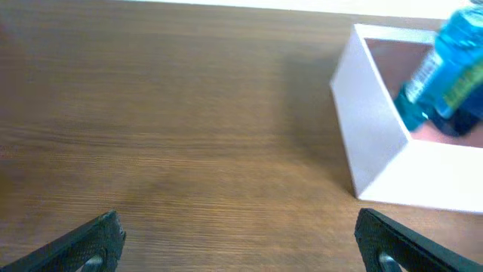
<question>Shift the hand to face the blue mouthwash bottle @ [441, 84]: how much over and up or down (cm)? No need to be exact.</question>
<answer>21 centimetres right and 1 centimetre up</answer>
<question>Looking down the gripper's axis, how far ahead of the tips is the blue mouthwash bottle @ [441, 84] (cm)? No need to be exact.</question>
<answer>Around 18 centimetres</answer>
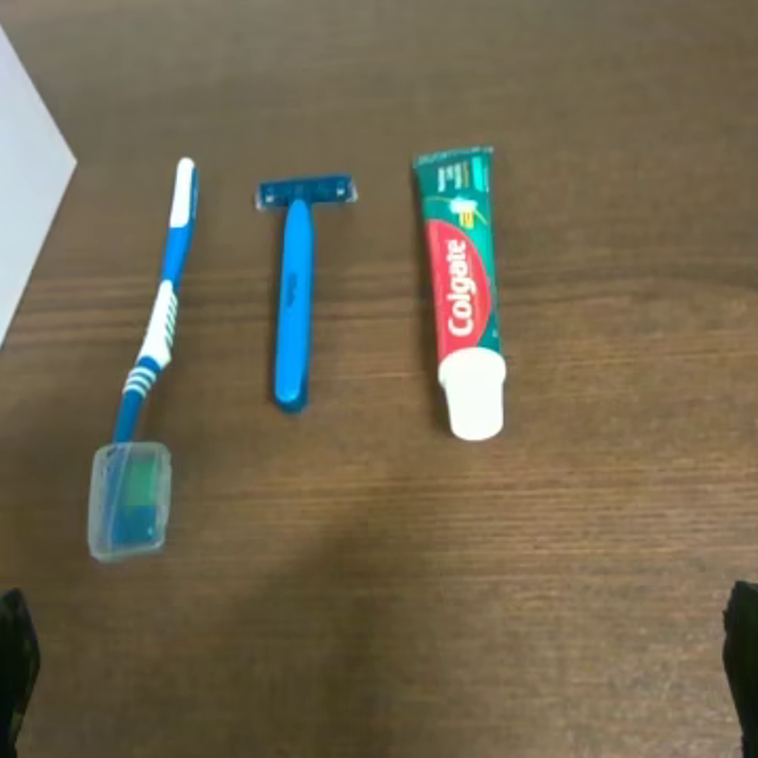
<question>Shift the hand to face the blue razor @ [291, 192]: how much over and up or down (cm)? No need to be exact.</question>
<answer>3 centimetres left and 2 centimetres up</answer>
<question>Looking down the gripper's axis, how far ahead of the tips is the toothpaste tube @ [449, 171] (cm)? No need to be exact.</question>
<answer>Around 22 centimetres</answer>
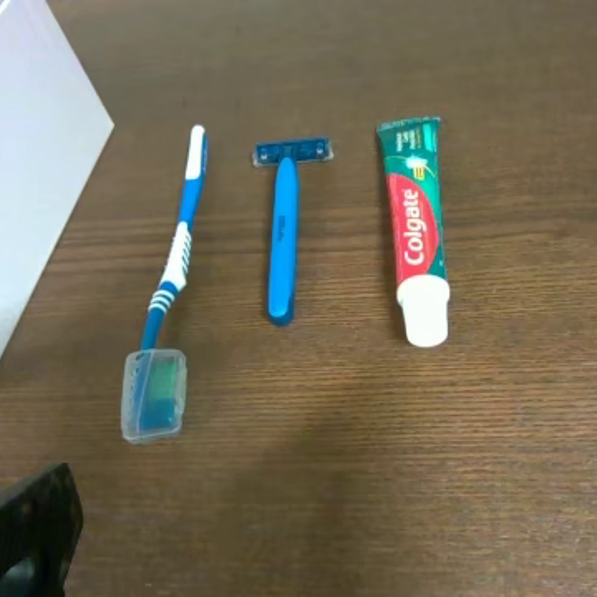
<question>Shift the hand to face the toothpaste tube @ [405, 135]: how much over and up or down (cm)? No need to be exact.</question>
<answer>3 centimetres right and 3 centimetres up</answer>
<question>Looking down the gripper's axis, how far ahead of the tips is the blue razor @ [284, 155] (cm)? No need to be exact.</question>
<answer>Around 23 centimetres</answer>
